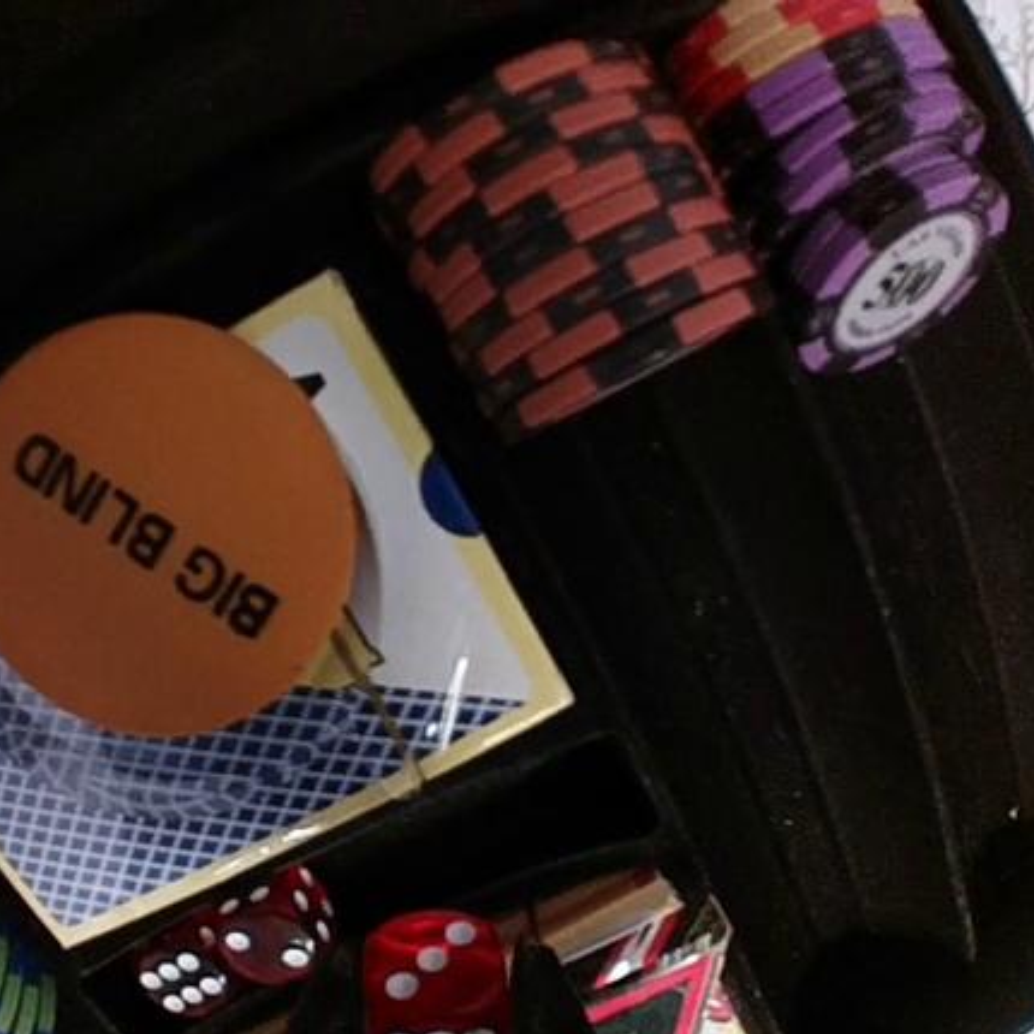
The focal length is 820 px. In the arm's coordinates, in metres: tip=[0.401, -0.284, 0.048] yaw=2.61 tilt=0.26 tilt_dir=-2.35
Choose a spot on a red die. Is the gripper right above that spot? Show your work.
Red die: at (280, 926)
Going straight down, the gripper lands at: (427, 869)
Offset right in the picture: about -0.024 m
Offset up in the picture: about -0.009 m
Picture right, in the arm's axes = (cos(yaw), sin(yaw)) = (cos(2.61), sin(2.61)) = (-0.862, 0.507)
Picture up, in the arm's axes = (-sin(yaw), cos(yaw)) = (-0.507, -0.862)
Move = offset right * picture right + offset up * picture up = -0.024 * (-0.862, 0.507) + (-0.009) * (-0.507, -0.862) = (0.025, -0.004) m
Goal = tip + move = (0.401, -0.284) + (0.025, -0.004) = (0.426, -0.288) m
Length of the move = sqrt(0.025^2 + (-0.004)^2) = 0.025 m
Lined up (within 0.02 m)? 0.025 >= 0.02, so no
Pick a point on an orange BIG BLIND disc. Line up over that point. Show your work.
Orange BIG BLIND disc: at (157, 518)
Going straight down, the gripper lands at: (427, 869)
Offset right in the picture: about -0.030 m
Offset up in the picture: about 0.058 m
Picture right, in the arm's axes = (cos(yaw), sin(yaw)) = (cos(2.61), sin(2.61)) = (-0.862, 0.507)
Picture up, in the arm's axes = (-sin(yaw), cos(yaw)) = (-0.507, -0.862)
Move = offset right * picture right + offset up * picture up = -0.030 * (-0.862, 0.507) + 0.058 * (-0.507, -0.862) = (-0.004, -0.065) m
Goal = tip + move = (0.401, -0.284) + (-0.004, -0.065) = (0.397, -0.349) m
Length of the move = sqrt((-0.004)^2 + (-0.065)^2) = 0.065 m
Lined up before moving (within 0.02 m)? 0.065 >= 0.02, so no
